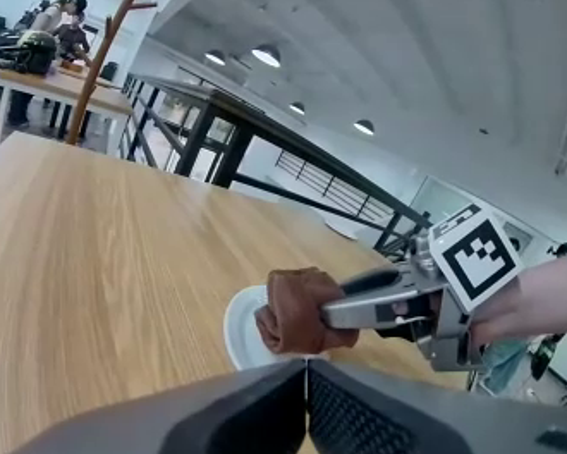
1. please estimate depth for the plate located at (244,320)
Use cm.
28.1 cm
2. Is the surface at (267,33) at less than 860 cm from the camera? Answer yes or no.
yes
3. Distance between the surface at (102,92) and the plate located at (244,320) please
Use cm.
199.1 cm
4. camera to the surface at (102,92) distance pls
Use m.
1.482 m
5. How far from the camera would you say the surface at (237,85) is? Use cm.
646.1 cm
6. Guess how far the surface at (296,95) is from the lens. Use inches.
248.3 in
